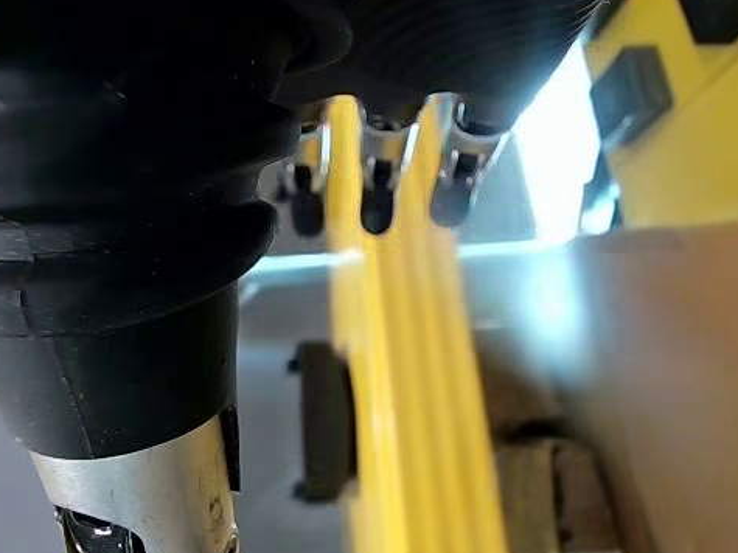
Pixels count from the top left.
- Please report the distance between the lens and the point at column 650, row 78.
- Maybe 64.6 cm.
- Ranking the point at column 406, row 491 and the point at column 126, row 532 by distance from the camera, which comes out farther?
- That's the point at column 406, row 491.
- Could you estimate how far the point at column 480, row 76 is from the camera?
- 9.8 cm from the camera.
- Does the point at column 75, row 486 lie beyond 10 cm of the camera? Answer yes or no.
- No.
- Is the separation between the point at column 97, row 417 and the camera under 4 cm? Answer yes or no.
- No.
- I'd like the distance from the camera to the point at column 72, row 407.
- 6.3 cm or so.
